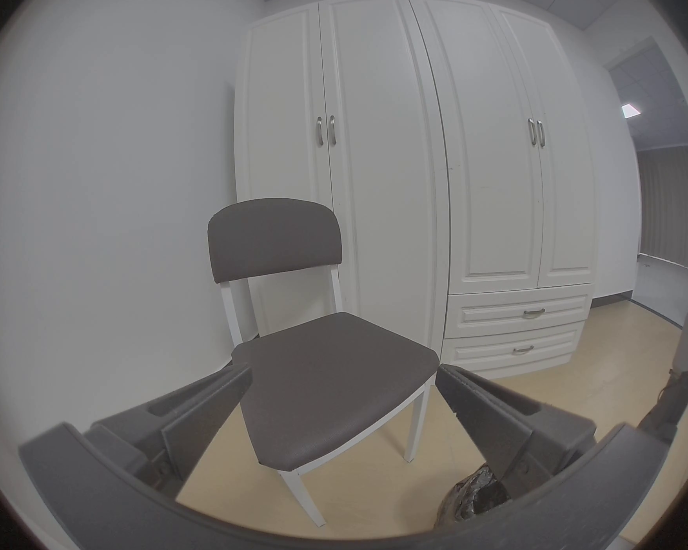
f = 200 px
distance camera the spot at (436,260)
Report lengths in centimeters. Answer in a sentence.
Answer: From the viewpoint of this photo, the spot at (436,260) is 67.3 centimeters away.
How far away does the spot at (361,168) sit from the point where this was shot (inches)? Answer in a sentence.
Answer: The distance between the lens and the spot at (361,168) is 25.0 inches.
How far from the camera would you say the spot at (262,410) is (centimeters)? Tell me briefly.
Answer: The depth of the spot at (262,410) is 27.9 centimeters.
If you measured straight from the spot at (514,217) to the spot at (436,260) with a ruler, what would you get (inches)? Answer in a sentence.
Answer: The actual distance between the spot at (514,217) and the spot at (436,260) is close to 13.3 inches.
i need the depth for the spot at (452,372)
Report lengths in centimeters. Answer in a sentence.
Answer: In camera coordinates, the spot at (452,372) has a depth of 8.1 centimeters.
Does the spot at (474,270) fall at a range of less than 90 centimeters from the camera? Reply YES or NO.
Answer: YES.
